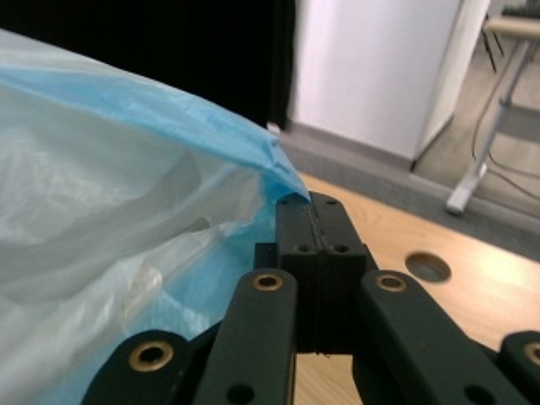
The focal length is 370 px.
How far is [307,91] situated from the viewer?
1.91 meters

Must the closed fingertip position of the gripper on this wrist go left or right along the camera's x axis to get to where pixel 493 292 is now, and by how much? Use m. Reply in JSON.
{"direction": "right", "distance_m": 0.222}

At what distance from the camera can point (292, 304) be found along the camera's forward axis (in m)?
0.06

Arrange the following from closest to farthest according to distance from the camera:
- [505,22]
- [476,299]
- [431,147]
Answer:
[476,299] < [505,22] < [431,147]

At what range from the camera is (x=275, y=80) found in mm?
1539

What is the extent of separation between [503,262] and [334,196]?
0.22 m

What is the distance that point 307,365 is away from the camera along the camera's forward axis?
0.996 feet

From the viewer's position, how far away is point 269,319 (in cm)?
6.0

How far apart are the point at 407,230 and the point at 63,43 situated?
3.990ft

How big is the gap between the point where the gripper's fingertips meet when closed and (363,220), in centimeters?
37.2

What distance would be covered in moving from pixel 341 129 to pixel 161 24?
0.98 m

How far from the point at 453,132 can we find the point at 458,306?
2.11m

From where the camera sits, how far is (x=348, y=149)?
1950mm

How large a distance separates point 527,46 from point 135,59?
148.9 cm

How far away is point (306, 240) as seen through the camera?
8.6 cm

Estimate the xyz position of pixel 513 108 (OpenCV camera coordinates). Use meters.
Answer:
(1.029, -0.395, 1.524)

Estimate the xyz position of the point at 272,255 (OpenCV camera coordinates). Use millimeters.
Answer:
(1, 13, 92)

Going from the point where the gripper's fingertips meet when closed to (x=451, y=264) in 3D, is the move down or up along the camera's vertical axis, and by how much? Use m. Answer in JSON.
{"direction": "down", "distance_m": 0.063}

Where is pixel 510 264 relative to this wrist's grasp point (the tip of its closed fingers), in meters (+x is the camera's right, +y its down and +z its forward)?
(0.265, 0.064, 0.301)

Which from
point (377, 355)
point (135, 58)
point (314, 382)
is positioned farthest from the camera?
point (135, 58)

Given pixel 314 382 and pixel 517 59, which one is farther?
pixel 517 59

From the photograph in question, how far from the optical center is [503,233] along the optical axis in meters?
1.46

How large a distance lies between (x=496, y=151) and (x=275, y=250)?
2335mm

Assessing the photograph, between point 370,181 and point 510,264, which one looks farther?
point 370,181

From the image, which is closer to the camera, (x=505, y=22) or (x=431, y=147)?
(x=505, y=22)

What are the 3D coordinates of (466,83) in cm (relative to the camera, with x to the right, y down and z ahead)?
(161.1, -97.4, 296.6)

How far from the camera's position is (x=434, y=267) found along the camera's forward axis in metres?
0.40
